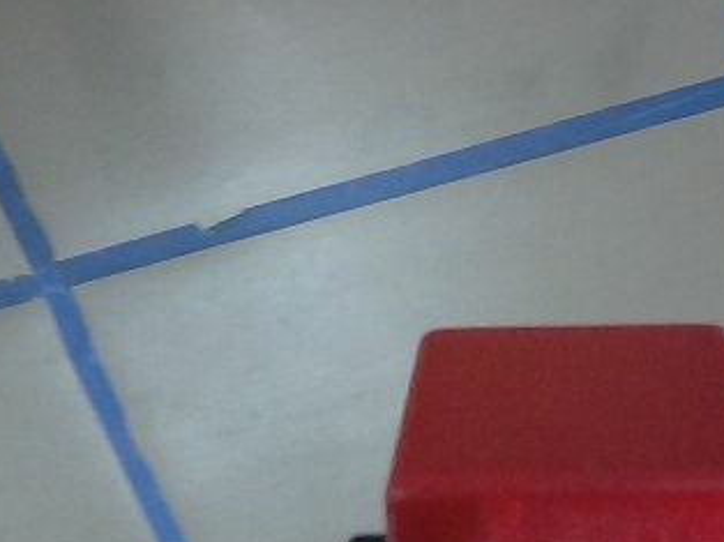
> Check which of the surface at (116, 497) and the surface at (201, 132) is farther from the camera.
The surface at (116, 497)
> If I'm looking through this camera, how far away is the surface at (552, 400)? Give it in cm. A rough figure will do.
15 centimetres
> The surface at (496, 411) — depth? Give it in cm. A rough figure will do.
14 centimetres
